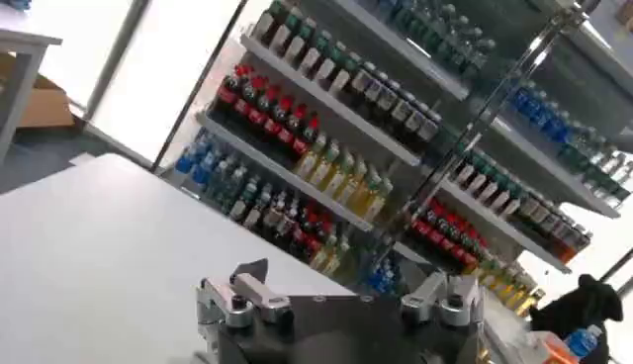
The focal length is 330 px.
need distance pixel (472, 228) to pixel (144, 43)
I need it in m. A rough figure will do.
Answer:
roughly 2.03 meters
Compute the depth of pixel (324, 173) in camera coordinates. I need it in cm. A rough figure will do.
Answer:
roughly 141 centimeters
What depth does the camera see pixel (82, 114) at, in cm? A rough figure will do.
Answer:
roughly 191 centimeters
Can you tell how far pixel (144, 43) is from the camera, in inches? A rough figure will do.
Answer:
roughly 72 inches
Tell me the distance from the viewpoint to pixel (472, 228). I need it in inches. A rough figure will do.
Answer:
roughly 64 inches
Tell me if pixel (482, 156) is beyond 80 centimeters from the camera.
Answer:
yes
